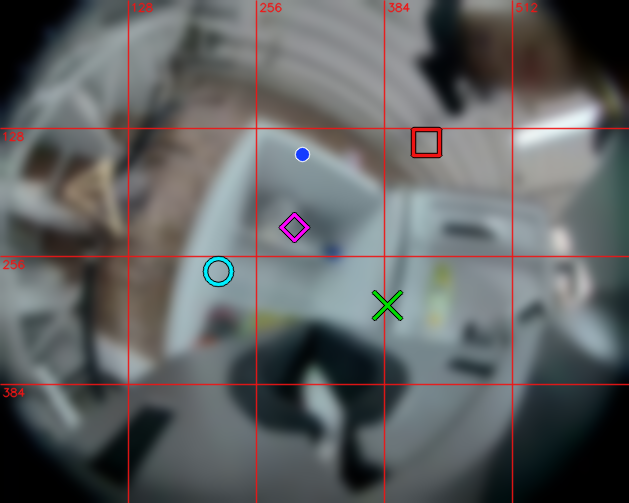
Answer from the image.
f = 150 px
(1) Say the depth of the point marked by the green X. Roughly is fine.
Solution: about 0.34m
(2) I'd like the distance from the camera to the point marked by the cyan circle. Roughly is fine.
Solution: about 0.42m
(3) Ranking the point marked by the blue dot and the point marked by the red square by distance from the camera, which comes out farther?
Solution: the point marked by the red square
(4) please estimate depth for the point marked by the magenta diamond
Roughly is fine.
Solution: about 0.62m
